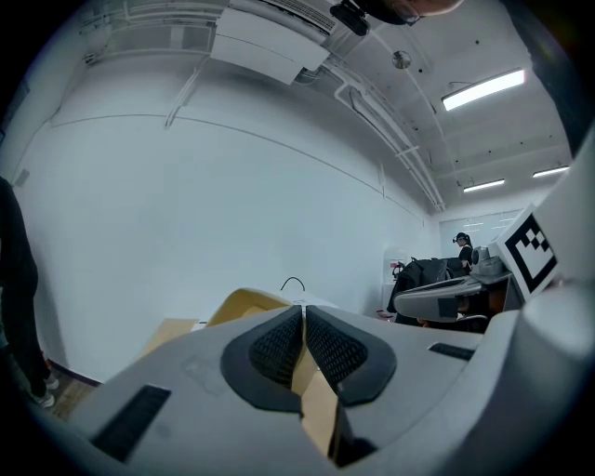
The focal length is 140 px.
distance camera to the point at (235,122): 85.8 centimetres
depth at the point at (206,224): 75.0 centimetres
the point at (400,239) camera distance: 208.5 centimetres
